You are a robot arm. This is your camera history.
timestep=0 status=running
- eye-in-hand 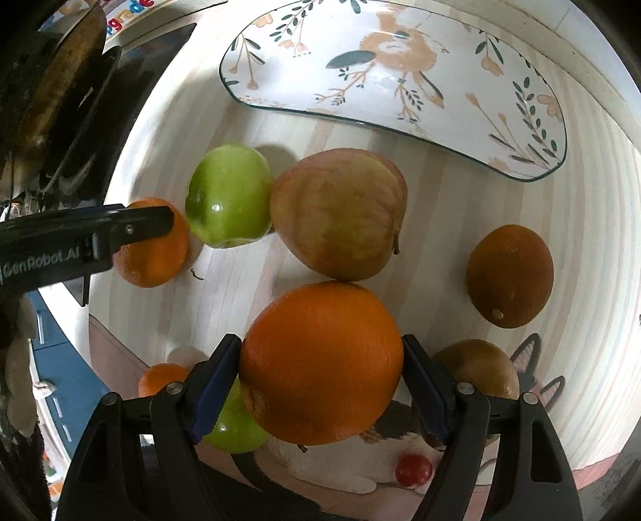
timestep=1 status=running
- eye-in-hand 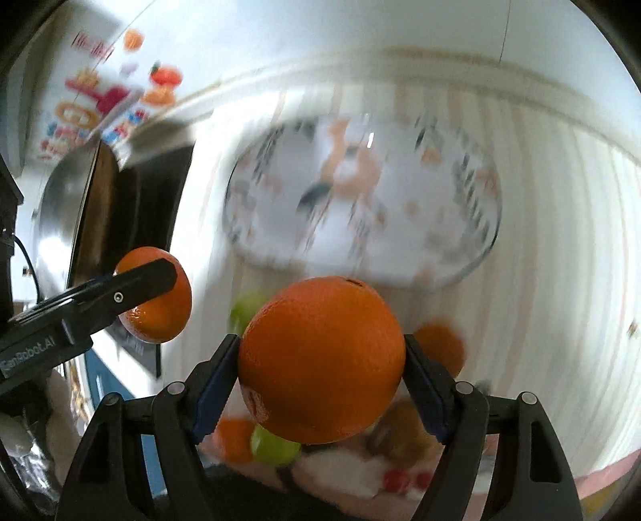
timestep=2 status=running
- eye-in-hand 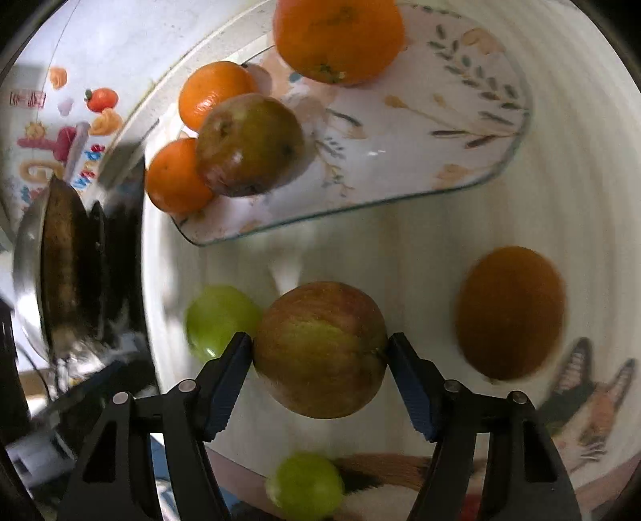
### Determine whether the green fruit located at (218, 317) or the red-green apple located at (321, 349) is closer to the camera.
red-green apple

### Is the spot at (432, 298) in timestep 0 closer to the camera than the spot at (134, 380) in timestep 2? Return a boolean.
true

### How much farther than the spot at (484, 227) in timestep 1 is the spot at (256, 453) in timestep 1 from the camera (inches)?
1.3

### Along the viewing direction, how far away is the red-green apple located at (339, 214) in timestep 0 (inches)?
3.7

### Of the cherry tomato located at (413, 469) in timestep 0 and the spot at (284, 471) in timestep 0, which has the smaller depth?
cherry tomato located at (413, 469) in timestep 0

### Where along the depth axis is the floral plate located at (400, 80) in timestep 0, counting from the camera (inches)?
5.2

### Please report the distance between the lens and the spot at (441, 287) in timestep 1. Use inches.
7.9

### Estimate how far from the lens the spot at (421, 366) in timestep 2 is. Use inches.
3.1

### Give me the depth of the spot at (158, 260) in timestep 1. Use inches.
4.6

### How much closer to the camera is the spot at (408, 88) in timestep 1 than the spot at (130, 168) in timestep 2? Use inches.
3.8

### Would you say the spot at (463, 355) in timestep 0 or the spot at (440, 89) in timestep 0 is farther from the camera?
spot at (440, 89) in timestep 0

